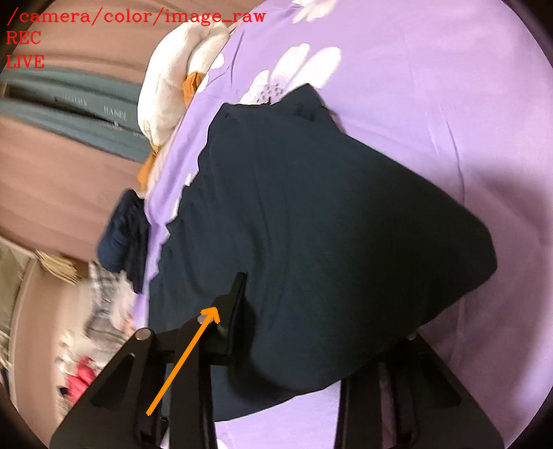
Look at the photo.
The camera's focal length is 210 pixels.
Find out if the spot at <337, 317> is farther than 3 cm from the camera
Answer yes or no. yes
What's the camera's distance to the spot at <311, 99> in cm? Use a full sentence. The distance from the camera to the spot at <311, 99> is 14.4 cm.
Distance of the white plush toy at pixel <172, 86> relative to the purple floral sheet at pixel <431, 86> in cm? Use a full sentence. The estimated distance from the white plush toy at pixel <172, 86> to the purple floral sheet at pixel <431, 86> is 63.7 cm.
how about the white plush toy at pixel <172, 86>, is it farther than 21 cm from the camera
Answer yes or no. yes
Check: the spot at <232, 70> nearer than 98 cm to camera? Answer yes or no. yes
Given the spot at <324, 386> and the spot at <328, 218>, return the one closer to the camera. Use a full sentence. In the depth comparison of the spot at <324, 386> and the spot at <328, 218>, the closer one is the spot at <324, 386>.
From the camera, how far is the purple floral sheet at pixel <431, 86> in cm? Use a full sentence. The distance from the camera to the purple floral sheet at pixel <431, 86> comes out to 7.6 cm.
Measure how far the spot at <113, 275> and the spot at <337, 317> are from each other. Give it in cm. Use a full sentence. Going straight from the spot at <113, 275> to the spot at <337, 317> covers 157.7 cm.
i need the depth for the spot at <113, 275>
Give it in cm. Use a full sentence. The spot at <113, 275> appears at a camera distance of 111.1 cm.
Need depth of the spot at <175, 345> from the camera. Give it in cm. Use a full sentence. The z-distance from the camera to the spot at <175, 345> is 6.6 cm.
